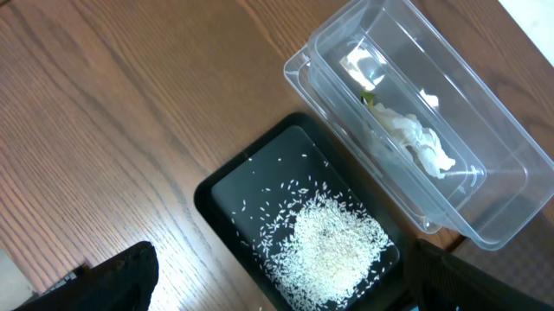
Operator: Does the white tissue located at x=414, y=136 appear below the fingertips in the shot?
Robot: No.
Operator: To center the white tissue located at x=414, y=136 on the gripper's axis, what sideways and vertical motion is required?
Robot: In gripper coordinates, pointing the fingers straight at the white tissue located at x=414, y=136 calls for a shift of 17.4 cm to the right and 6.4 cm down.
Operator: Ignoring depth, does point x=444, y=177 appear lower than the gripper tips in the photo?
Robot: No.
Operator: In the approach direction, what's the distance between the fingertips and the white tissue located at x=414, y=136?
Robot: The axial distance from the jaws to the white tissue located at x=414, y=136 is 26.4 cm.
